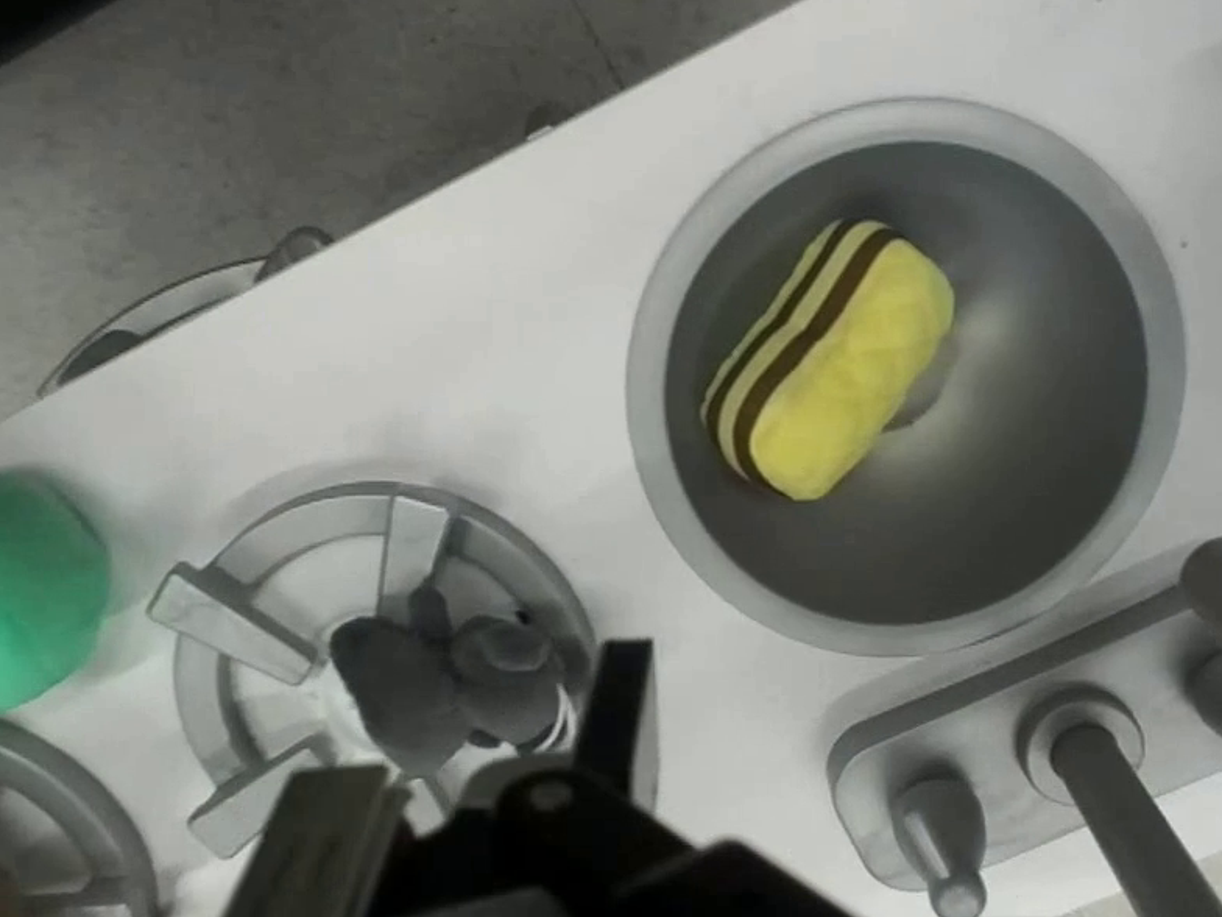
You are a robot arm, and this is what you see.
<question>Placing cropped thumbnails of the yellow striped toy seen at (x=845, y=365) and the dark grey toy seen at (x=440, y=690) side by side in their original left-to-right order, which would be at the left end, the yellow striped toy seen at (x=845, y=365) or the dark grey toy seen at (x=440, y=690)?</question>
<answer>The dark grey toy.</answer>
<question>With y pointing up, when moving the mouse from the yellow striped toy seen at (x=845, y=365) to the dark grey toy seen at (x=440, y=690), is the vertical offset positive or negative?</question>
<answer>Negative.</answer>
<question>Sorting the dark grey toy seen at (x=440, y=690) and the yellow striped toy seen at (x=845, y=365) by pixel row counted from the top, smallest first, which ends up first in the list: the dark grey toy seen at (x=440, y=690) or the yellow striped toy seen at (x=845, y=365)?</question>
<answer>The yellow striped toy.</answer>
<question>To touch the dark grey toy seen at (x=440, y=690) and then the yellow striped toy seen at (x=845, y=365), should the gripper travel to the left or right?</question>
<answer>Right.</answer>
